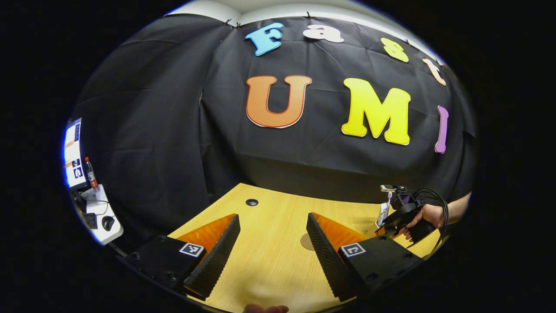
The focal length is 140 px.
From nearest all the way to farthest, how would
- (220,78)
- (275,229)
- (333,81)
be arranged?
(275,229), (333,81), (220,78)

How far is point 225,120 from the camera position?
0.648m

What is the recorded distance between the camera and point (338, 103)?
52.1cm

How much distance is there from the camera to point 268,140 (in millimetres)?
634

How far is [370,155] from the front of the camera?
53.2cm

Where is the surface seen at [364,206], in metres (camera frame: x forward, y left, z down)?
(0.589, -0.458, 0.280)

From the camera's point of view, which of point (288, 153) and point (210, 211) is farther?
point (288, 153)

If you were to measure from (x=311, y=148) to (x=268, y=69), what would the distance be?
50.0 centimetres

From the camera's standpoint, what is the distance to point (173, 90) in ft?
1.551

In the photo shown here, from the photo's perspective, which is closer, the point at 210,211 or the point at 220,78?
the point at 210,211

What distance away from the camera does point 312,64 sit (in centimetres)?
50.9

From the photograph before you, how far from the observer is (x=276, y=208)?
56.1 cm

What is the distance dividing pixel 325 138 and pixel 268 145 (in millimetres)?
261

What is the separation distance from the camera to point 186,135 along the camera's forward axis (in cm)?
61.6

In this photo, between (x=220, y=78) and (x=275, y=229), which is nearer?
(x=275, y=229)

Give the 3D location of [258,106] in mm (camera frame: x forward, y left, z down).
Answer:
(611, 91, -285)

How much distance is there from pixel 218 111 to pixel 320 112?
1.655 ft

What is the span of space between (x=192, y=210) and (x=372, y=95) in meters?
1.218

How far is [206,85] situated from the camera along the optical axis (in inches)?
24.07

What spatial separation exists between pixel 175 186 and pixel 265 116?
0.650m

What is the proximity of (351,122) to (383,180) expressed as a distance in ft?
1.197

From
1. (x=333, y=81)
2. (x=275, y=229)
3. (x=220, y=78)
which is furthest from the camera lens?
(x=220, y=78)

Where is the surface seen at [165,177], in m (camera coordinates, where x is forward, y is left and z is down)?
(0.561, 0.597, 0.108)
